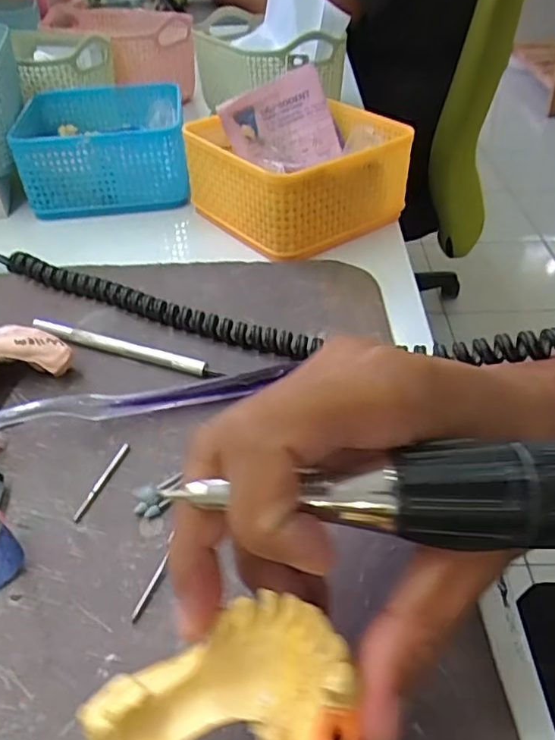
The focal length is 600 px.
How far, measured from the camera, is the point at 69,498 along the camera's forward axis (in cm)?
26.0

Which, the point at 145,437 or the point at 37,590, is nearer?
the point at 37,590

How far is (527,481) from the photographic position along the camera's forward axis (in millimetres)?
143

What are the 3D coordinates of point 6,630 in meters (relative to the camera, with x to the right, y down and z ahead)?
(-0.098, 0.094, 0.216)

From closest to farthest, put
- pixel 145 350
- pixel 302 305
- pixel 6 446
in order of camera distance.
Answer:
1. pixel 6 446
2. pixel 145 350
3. pixel 302 305

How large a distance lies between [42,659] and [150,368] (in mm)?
158

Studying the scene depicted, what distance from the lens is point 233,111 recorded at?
0.45m

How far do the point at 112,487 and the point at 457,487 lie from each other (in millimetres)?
168

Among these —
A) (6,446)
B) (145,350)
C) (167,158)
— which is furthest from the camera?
(167,158)

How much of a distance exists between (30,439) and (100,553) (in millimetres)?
80

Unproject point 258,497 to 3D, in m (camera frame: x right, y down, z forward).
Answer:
(-0.004, 0.029, 0.135)

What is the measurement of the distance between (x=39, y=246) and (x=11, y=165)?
7.1 cm

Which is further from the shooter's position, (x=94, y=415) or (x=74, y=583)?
(x=94, y=415)

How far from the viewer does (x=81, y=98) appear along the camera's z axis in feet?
1.70

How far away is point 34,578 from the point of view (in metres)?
0.23

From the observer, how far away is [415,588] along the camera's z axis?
0.15 m

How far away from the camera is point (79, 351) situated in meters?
0.34

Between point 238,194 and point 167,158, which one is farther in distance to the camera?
point 167,158

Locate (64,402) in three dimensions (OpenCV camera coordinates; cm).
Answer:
(-10.1, 1.5, 28.3)

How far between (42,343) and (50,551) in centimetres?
11.7

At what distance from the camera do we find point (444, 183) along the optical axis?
1.22m

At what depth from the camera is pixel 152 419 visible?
0.971ft

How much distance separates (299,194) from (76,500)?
23.0 centimetres
